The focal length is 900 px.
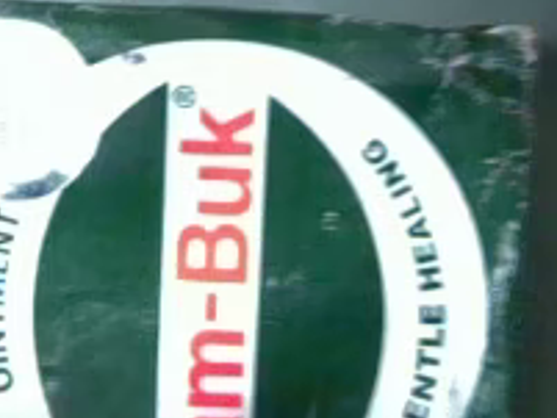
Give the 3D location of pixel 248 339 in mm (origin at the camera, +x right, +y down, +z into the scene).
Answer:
(-3, 13, 94)

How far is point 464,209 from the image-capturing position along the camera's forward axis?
94 mm

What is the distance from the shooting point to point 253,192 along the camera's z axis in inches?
3.63

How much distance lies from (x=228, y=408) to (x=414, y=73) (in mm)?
39

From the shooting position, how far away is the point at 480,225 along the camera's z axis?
0.310 ft

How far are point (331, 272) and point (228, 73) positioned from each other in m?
0.023

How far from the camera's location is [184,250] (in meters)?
0.092

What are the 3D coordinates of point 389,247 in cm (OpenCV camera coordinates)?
(1.1, 0.4, 9.4)

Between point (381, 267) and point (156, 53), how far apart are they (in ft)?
0.104

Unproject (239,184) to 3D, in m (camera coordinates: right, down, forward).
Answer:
(-0.004, -0.003, 0.092)

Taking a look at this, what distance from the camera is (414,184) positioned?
0.306 feet

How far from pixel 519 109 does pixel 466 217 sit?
12mm

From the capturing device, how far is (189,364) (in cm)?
9.3

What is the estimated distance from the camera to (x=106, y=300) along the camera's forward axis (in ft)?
0.302

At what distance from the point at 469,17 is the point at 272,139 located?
0.105 ft

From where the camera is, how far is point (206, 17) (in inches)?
3.53

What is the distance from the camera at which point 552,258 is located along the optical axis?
4.25 inches
